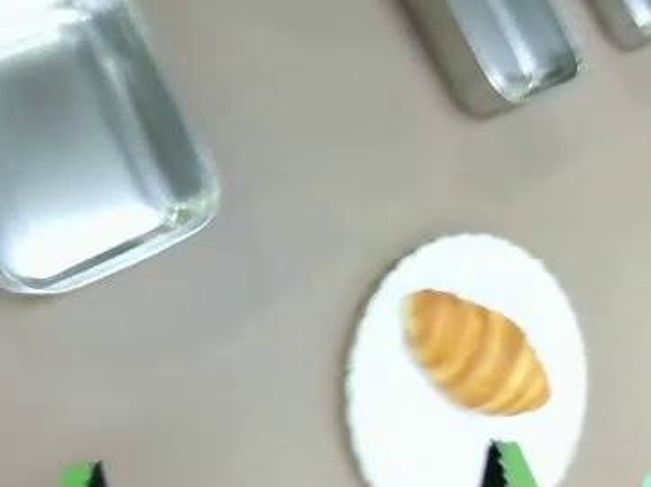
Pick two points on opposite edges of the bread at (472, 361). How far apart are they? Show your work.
True span ≈ 6.9 cm
Endpoints: (456, 404), (492, 310)
Span in the image = sqrt((492 - 456)^2 + (404 - 310)^2) = 101 px
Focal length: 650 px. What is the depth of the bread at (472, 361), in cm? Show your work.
Depth = focal length * true span / span in the image = 650 * 6.9 / 101 = 44.4 cm
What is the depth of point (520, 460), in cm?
12.1
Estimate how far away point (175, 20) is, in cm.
41.5
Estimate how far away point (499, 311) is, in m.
0.47
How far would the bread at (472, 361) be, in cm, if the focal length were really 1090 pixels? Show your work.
Depth = focal length * true span / span in the image = 1090 * 6.9 / 101 = 74.5 cm
